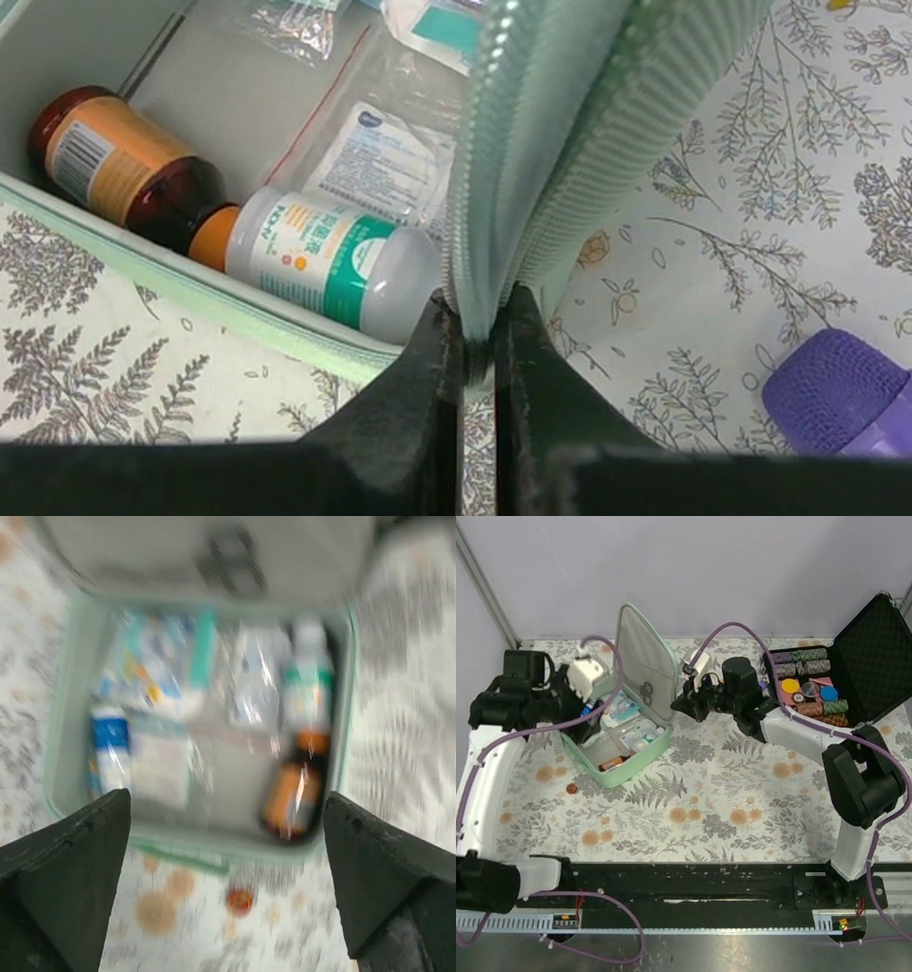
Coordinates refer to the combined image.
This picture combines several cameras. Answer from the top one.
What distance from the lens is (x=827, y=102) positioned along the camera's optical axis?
0.333 m

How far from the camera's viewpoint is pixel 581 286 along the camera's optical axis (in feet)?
1.035

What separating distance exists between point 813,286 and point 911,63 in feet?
0.394

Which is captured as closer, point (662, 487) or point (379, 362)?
point (662, 487)

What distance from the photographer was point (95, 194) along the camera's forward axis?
299 millimetres

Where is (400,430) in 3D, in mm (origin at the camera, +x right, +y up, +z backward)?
(-6, -18, -82)

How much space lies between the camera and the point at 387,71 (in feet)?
1.130

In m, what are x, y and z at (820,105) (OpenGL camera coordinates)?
(0.161, 0.068, -0.334)

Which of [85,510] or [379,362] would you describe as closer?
[85,510]

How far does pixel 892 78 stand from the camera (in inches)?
13.16

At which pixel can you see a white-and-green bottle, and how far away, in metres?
(315, 262), 0.274 metres

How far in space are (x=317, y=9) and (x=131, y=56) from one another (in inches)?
3.61

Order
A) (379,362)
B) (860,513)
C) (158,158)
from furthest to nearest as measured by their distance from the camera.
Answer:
1. (158,158)
2. (379,362)
3. (860,513)

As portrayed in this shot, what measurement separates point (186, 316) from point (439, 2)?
0.167 meters

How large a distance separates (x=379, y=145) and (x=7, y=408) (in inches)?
7.21

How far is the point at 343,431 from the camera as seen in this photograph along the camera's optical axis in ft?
0.270

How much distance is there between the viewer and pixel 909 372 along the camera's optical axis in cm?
25.3

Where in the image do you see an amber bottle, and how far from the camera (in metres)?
[115,155], 0.297 metres

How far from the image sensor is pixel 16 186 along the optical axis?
0.252 m
